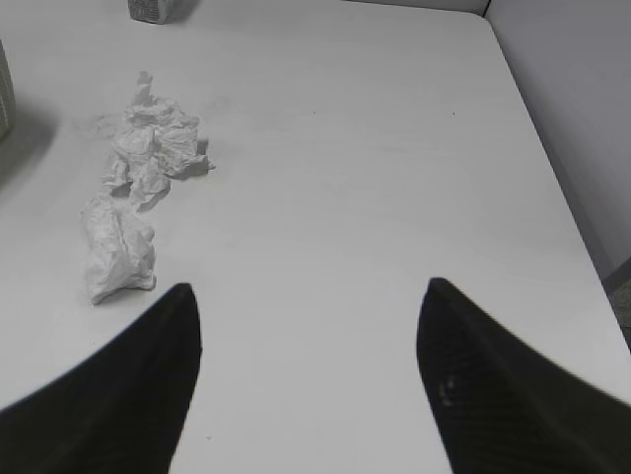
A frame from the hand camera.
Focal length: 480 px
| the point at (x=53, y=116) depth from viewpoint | 46.0 cm |
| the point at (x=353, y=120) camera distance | 49.3 cm |
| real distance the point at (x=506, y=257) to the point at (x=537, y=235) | 4.2 cm |
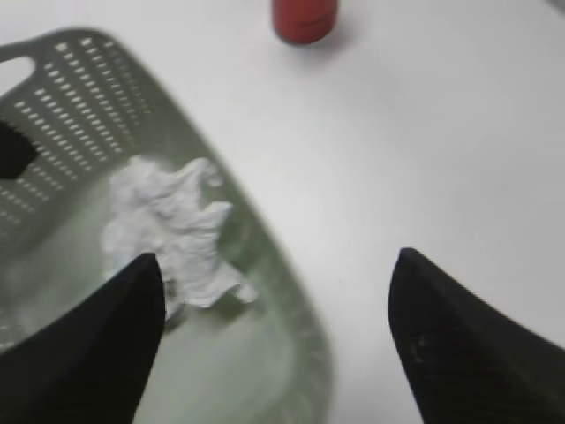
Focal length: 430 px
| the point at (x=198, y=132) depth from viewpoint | 32.5 cm |
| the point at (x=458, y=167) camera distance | 30.9 cm |
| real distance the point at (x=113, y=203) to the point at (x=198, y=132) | 8.1 cm |
